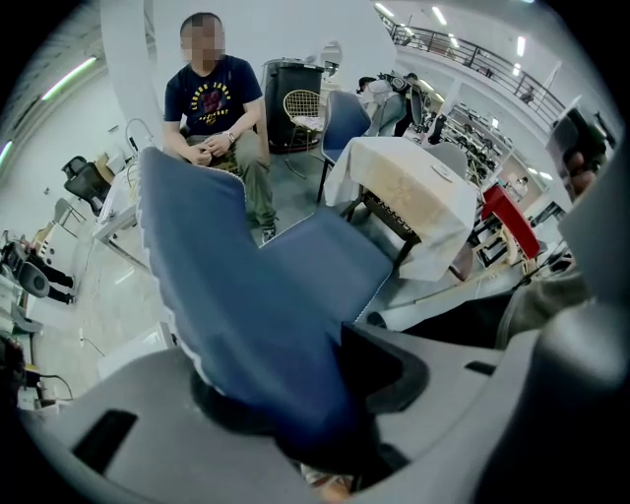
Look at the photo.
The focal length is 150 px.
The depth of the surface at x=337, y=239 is 0.539 meters.
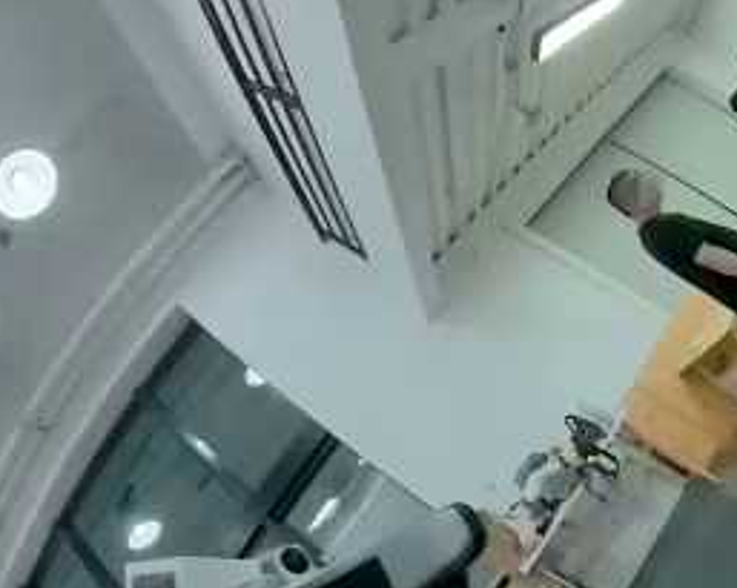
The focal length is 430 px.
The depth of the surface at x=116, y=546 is 3.955 meters.
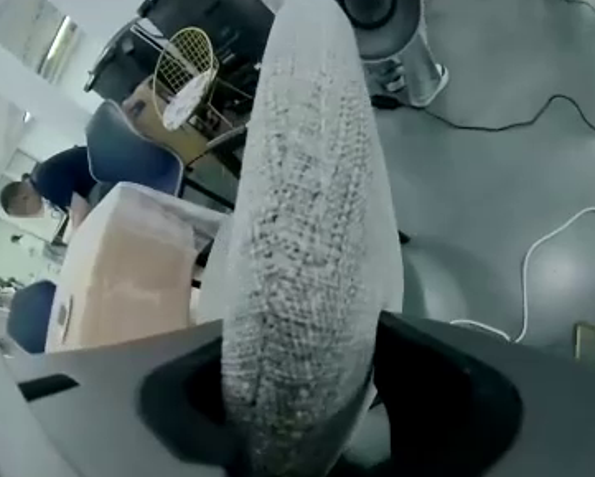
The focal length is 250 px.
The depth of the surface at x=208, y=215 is 0.821 meters.
